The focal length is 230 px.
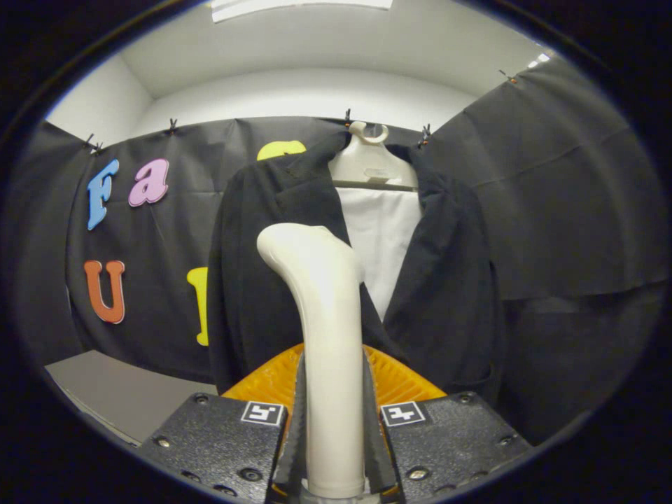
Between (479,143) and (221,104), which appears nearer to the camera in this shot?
(479,143)

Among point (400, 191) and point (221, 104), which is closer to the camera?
point (400, 191)

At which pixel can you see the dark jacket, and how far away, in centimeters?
[444,294], 25.1 centimeters

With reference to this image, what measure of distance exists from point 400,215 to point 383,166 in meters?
0.093

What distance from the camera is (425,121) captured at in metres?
0.936

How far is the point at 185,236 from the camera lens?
25.38 inches

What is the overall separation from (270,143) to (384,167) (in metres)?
0.654

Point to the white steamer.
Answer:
(324, 329)

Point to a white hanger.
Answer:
(369, 162)

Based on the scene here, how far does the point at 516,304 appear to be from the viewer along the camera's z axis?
441mm

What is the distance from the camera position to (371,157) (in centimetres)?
30.5

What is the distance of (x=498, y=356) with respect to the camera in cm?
27.3

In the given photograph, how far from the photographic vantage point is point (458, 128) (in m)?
0.623

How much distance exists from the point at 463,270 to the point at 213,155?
2.944 ft

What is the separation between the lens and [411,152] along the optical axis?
0.317 metres

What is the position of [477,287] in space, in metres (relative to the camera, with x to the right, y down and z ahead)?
(0.194, 0.055, 0.261)

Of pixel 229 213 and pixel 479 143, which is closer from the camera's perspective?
pixel 229 213

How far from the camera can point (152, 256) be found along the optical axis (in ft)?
1.979

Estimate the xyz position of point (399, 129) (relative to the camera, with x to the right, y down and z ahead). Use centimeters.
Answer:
(29.8, -67.4, 89.1)

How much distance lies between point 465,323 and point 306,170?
301mm
